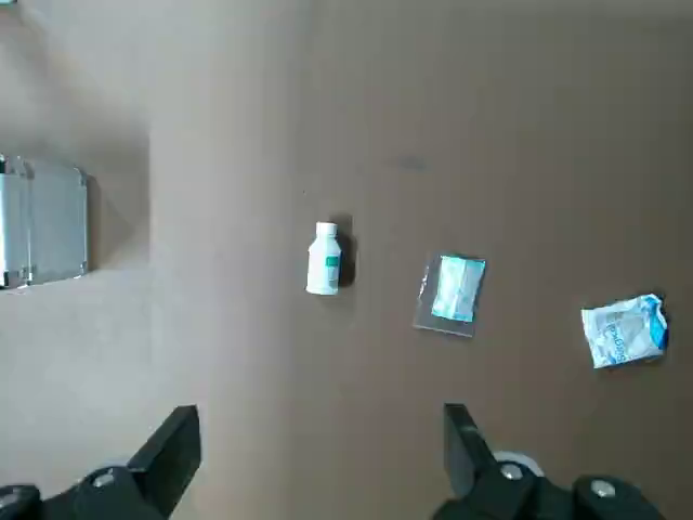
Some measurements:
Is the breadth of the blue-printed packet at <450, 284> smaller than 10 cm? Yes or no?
yes
